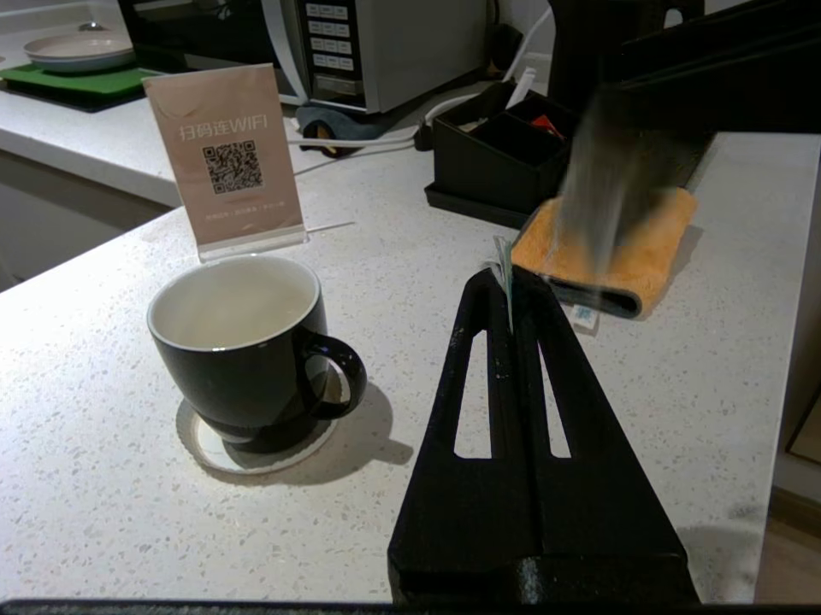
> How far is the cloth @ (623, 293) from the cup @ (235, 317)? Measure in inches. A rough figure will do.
11 inches.
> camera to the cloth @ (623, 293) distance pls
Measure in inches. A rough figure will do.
17 inches.
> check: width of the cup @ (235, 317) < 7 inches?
Yes.
